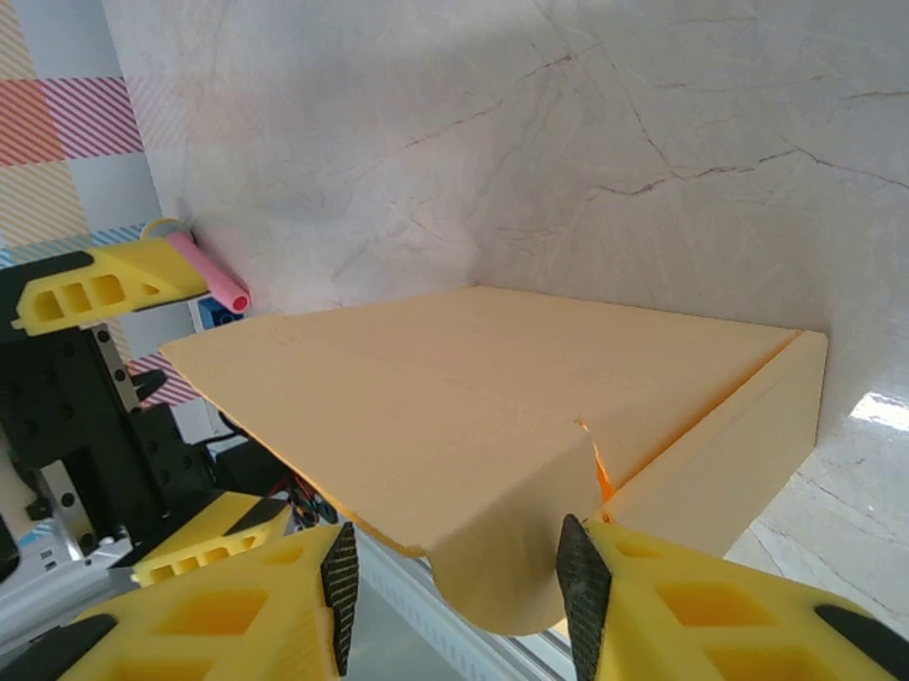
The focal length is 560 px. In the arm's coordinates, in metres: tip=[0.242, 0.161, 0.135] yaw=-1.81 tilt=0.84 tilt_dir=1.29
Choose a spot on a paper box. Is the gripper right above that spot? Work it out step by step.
Paper box: pixel (452, 417)
Where the gripper would land: (753, 347)
Gap right in the image ≈ -0.022 m
Gap up in the image ≈ 0.009 m (measured parallel to the ground, though from here the point appears below the landing spot)
Image right, in the arm's axes = (cos(yaw), sin(yaw)) = (cos(-1.81), sin(-1.81)) = (-0.237, -0.972)
Image up, in the arm's axes = (-sin(yaw), cos(yaw)) = (0.972, -0.237)
Move = gap right × image right + gap up × image up = -0.022 × (-0.237, -0.972) + 0.009 × (0.972, -0.237) = (0.014, 0.019) m
New position = tip + move = (0.242, 0.161) + (0.014, 0.019) = (0.256, 0.180) m
Distance to move = √(0.014² + 0.019²) = 0.024 m
Lined up (within 0.02 m)? 0.024 ≥ 0.02, so no
